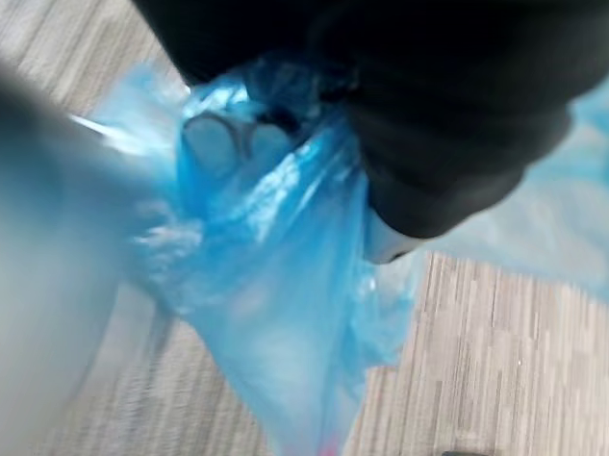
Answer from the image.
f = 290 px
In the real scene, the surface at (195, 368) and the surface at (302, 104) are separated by 53.2 cm, point to point.
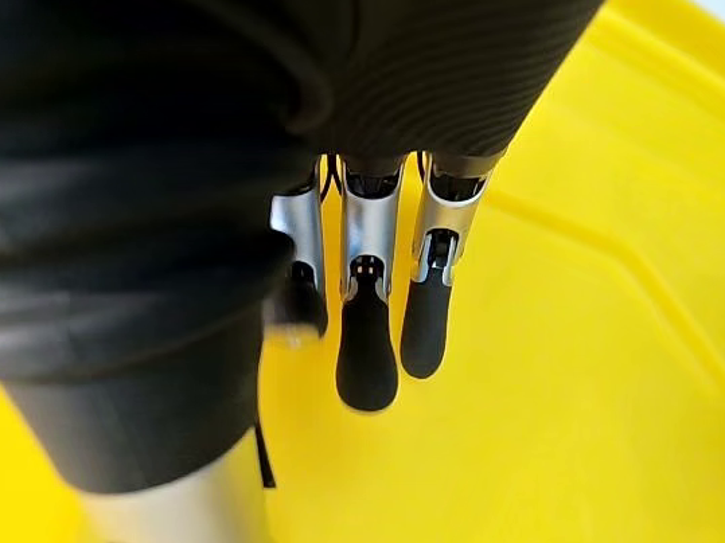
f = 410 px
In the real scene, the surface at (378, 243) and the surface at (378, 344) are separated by 3.2 cm, point to point.
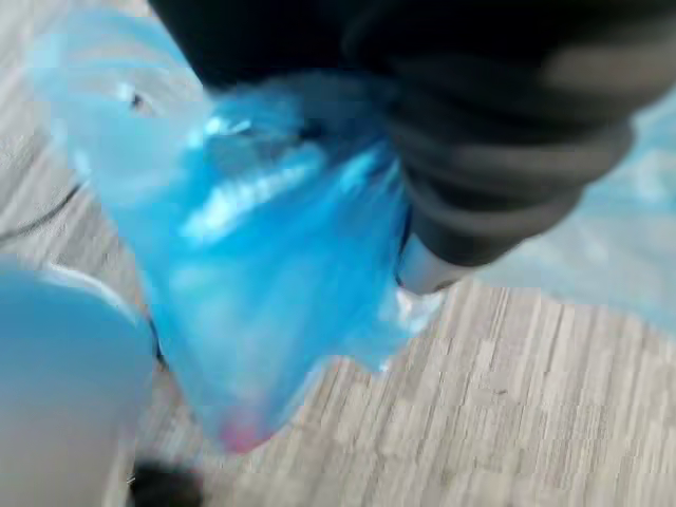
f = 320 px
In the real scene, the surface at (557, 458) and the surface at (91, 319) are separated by 97.6 cm, point to point.
